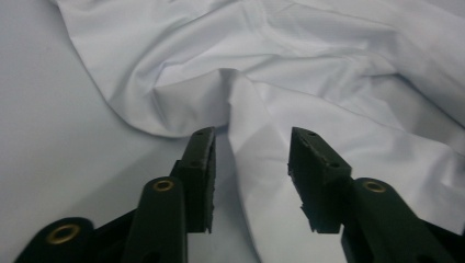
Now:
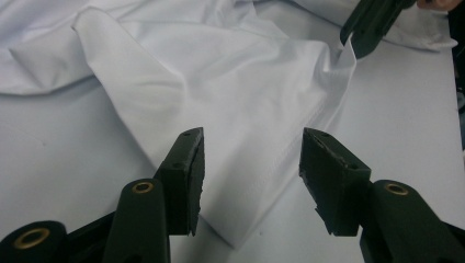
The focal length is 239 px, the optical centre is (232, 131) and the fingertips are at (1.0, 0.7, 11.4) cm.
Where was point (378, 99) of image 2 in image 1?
out of view
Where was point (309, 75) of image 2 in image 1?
[420, 182]
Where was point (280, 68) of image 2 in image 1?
[389, 165]
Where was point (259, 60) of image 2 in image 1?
[368, 148]
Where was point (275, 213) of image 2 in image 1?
out of view
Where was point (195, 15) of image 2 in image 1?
[316, 85]
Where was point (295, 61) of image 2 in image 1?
[409, 162]
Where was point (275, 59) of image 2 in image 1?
[385, 151]
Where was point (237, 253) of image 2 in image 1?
out of view
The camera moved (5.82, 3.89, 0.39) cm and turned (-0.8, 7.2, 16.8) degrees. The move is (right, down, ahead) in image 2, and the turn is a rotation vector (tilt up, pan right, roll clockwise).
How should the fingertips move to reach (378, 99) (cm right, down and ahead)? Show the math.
Match in image 1: out of view, so can't triangulate
Estimated depth ≈ 20.4 cm
Right of the camera ≈ 12.6 cm
Down from the camera ≈ -2.8 cm
From the fingertips = (right, down, depth) − fingertips = (12.6, -2.8, 20.4) − (1.0, 0.7, 11.4) = (11.6, -3.5, 9.0) cm
Between the fingers? no
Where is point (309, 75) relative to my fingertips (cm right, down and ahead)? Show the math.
Match in image 1: (420, 182)
Lens distortion: small
Without the rotation = (420, 182) rotated by (0.8, -7.2, -16.8) degrees = (381, 127)
Disparity in x = 381 − 309 = 72 px
Pixels from centre = 381 − 232 = 149 px
Depth = (focal length × move right − pixels from centre × move ahead) / disparity = (239 × 5.82 − 149 × 0.39) / 72 = (1390.98 − 58.11) / 72 = 1332.87 / 72 = 18.5 cm
Right of the camera = (x − centre x) × depth / focal length = (309 − 232) × 18.5 / 239 = 6.0 cm
Down from the camera = (y − centre y) × depth / focal length = (75 − 131) × 18.5 / 239 = -4.3 cm
From the fingertips = (right, down, depth) − fingertips = (6.0, -4.3, 18.5) − (1.0, 0.7, 11.4) = (5.0, -5.0, 7.1) cm
Between the fingers? no
